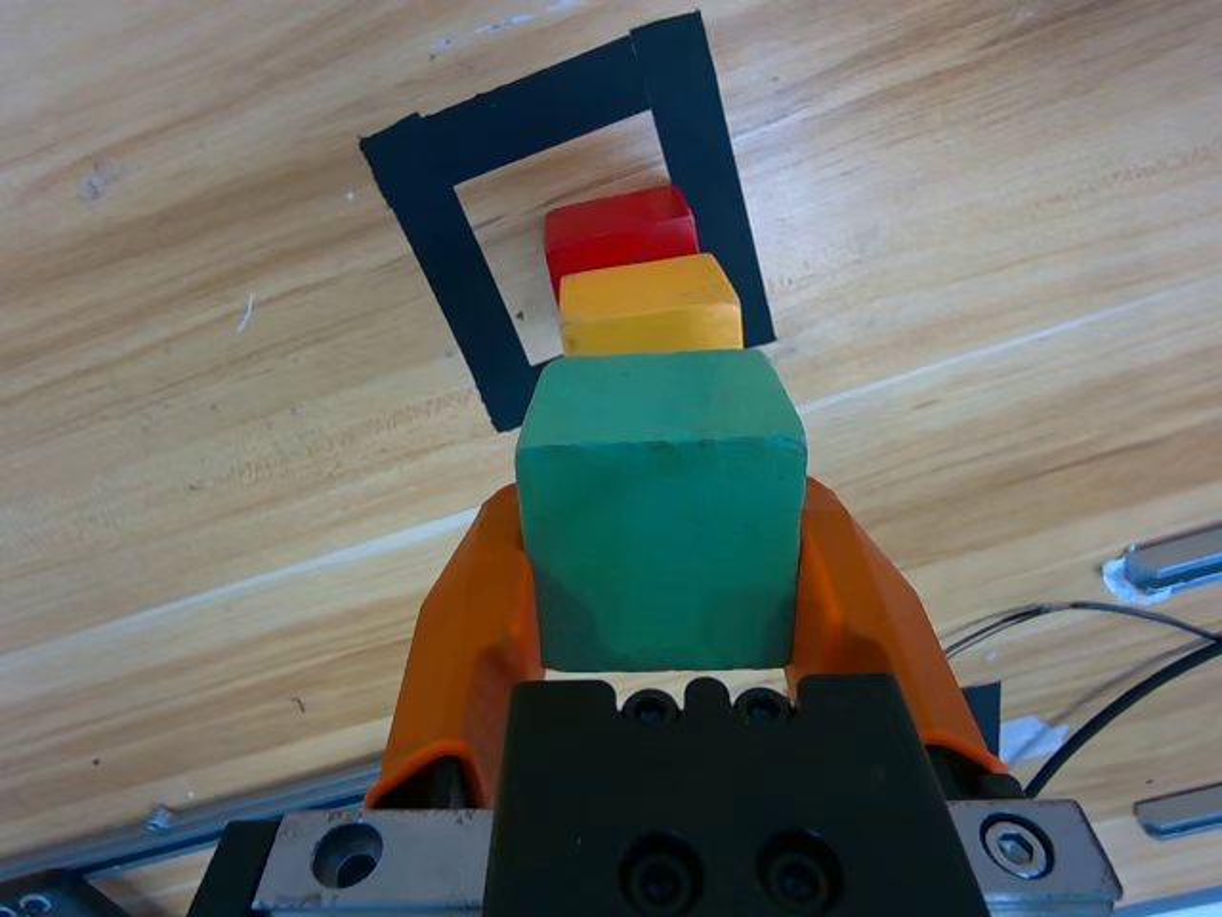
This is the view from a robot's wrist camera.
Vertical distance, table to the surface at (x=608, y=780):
19.3cm.
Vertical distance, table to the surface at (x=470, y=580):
14.9cm.
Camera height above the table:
23.7cm.
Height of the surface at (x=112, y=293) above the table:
0.0cm.
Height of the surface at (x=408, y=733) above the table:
17.6cm.
